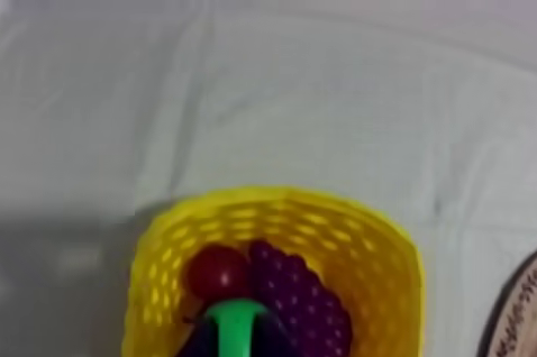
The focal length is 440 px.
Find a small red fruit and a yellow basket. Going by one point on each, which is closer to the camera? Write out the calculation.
Small red fruit: at (216, 269), depth ≈ 33.3 cm
Yellow basket: at (376, 258), depth ≈ 30.2 cm
Compare the depths: 30.2 < 33.3
Answer: yellow basket
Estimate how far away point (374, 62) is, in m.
0.436
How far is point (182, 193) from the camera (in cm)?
39.8
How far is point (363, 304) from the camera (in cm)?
32.3
